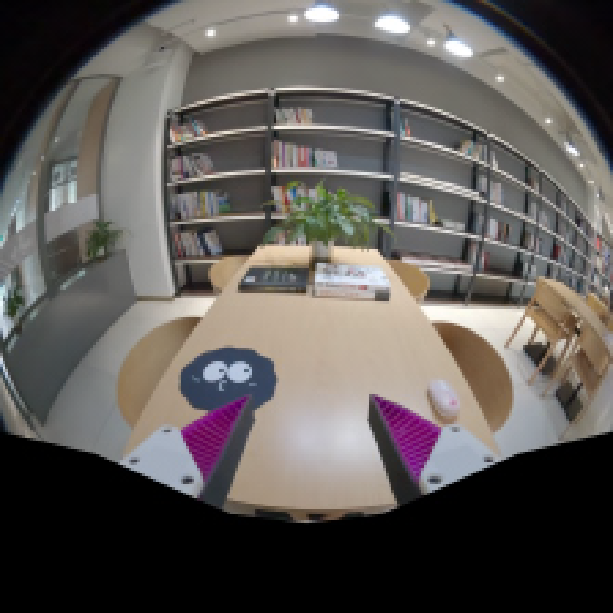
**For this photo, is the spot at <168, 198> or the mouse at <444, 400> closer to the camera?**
mouse at <444, 400>

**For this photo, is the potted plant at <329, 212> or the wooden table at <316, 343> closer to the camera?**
wooden table

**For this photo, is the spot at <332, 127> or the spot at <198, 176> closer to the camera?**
spot at <332, 127>

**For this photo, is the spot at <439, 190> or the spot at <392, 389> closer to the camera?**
spot at <392, 389>

